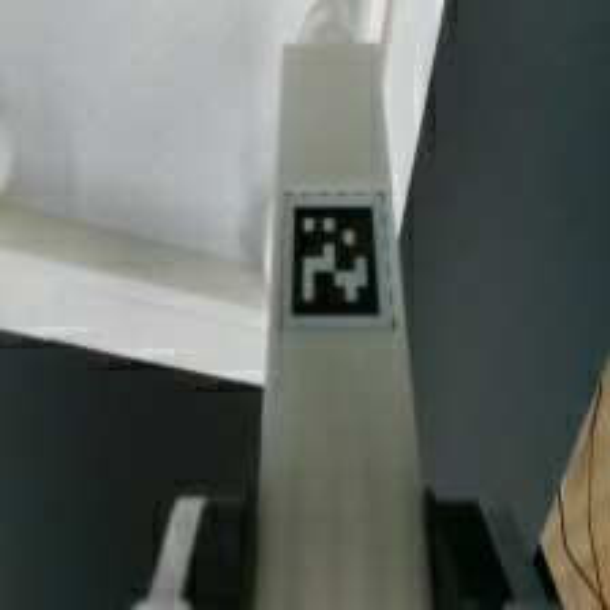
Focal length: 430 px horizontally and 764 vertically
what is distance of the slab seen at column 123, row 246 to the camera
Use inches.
9.0 inches

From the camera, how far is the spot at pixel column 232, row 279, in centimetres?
23.4 centimetres

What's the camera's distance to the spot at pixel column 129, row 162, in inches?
8.8 inches

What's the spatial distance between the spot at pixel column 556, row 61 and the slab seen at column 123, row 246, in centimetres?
23.3 centimetres

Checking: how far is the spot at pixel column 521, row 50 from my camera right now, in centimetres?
22.1 centimetres

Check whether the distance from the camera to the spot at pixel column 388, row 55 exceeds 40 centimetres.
No

